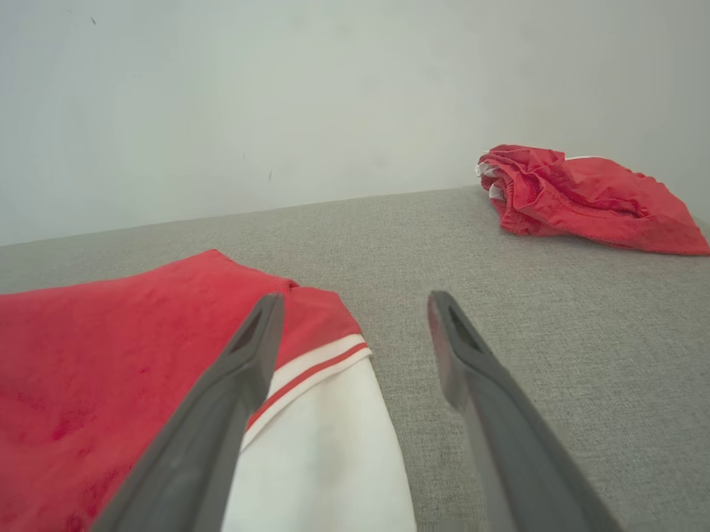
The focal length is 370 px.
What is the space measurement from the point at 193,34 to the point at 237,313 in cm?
49.9

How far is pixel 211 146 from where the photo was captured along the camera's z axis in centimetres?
59.4

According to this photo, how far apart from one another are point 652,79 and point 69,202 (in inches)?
37.64

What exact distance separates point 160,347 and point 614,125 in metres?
0.669

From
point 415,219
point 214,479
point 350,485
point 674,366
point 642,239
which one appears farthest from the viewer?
point 415,219

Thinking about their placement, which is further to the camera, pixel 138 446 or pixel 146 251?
pixel 146 251

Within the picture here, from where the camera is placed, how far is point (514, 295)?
0.248 meters

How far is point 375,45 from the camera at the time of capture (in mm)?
521

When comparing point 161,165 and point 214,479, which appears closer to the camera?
point 214,479

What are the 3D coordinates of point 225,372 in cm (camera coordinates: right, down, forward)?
(-2.9, 2.4, 8.1)

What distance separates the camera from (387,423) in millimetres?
170

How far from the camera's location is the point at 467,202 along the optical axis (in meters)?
0.399

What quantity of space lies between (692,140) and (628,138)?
0.106m

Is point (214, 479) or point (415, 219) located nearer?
point (214, 479)

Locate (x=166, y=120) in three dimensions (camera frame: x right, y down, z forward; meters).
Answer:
(-0.289, -0.223, 0.578)

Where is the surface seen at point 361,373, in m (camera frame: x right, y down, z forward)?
(0.003, 0.058, 0.191)

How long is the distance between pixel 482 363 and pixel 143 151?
2.204ft

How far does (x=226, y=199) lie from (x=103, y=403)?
504 mm

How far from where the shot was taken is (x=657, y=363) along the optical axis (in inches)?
7.42

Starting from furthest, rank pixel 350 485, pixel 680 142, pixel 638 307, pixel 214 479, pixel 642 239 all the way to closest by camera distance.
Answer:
pixel 680 142 > pixel 642 239 > pixel 638 307 > pixel 350 485 > pixel 214 479

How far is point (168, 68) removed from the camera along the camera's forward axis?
54.5 cm

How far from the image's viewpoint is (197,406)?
0.071m

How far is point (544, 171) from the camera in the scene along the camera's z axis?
295 mm
